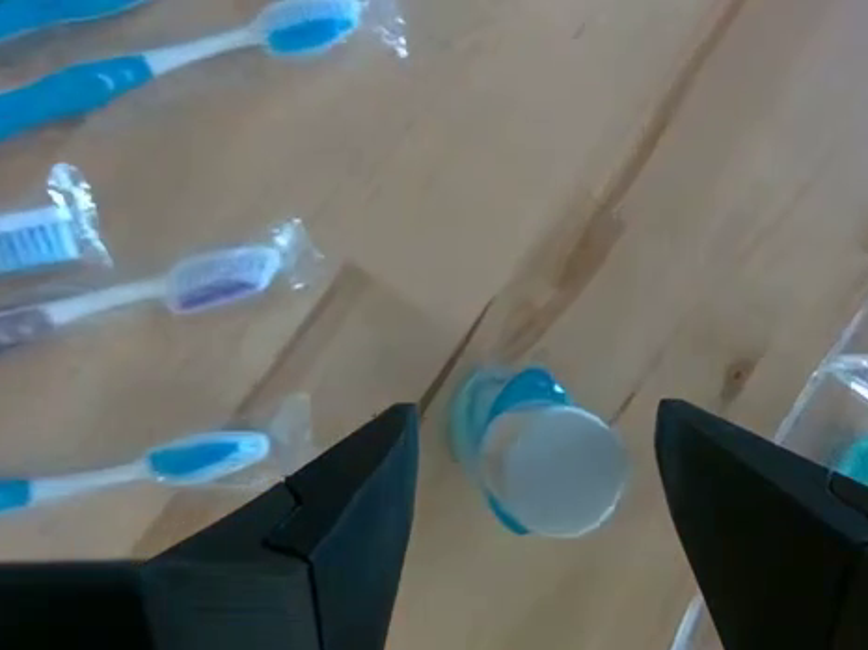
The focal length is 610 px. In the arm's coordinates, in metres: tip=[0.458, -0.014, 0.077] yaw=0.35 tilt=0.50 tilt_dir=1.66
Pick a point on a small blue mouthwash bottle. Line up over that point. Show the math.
Small blue mouthwash bottle: pixel (529, 457)
Spot straight below the gripper: (547, 431)
Gap right in the picture ≈ -0.004 m
Gap up in the picture ≈ -0.005 m
Picture right, in the arm's axes = (cos(yaw), sin(yaw)) = (cos(0.35), sin(0.35)) = (0.939, 0.343)
Picture up, in the arm's axes = (-sin(yaw), cos(yaw)) = (-0.343, 0.939)
Move = gap right × picture right + gap up × picture up = -0.004 × (0.939, 0.343) + (-0.005) × (-0.343, 0.939) = (-0.002, -0.006) m
New position = tip + move = (0.458, -0.014) + (-0.002, -0.006) = (0.456, -0.020) m
Length of the move = √((-0.002)² + (-0.006)²) = 0.006 m
Lined up before the move (within 0.02 m)? 0.006 < 0.02, so yes
